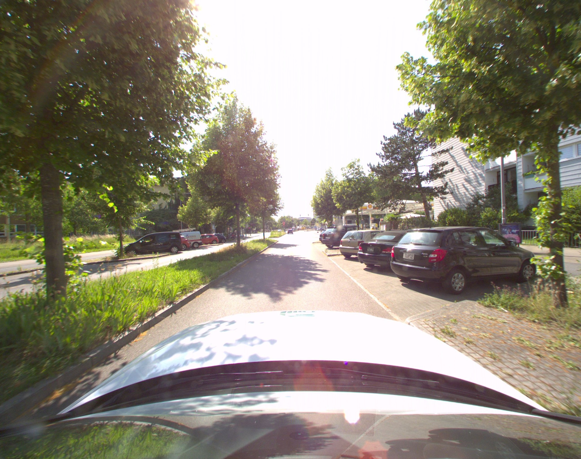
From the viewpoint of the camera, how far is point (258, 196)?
13835mm

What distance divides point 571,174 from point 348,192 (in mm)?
13835

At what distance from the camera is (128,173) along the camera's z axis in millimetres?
3259

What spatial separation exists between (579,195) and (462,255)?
1060 cm

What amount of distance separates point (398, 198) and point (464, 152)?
881 inches

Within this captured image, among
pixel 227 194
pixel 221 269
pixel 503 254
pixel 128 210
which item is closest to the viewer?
pixel 503 254

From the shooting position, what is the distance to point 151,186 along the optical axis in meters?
4.79

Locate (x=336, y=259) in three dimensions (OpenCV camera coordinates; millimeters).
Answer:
(2069, 1532, 10834)

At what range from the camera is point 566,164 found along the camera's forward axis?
13.7 metres

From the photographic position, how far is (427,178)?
73.2ft

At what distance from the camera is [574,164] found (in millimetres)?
13311

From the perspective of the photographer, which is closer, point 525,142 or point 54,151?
point 54,151

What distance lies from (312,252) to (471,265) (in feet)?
31.9

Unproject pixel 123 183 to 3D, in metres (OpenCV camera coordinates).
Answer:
(-3.24, -0.83, 4.12)

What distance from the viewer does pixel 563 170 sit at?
13.8 meters

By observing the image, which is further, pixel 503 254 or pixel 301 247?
pixel 301 247

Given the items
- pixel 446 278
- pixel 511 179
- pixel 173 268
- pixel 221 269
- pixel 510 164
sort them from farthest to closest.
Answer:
pixel 511 179 → pixel 510 164 → pixel 173 268 → pixel 221 269 → pixel 446 278

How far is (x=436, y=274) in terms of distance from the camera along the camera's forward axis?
15.7ft

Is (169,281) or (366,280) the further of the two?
(366,280)

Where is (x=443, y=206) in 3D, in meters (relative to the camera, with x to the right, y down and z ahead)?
(18.41, -2.67, 26.91)

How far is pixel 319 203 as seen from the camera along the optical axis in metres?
24.8

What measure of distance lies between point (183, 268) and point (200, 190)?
6.60 meters

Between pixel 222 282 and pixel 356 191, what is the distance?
10.5 m
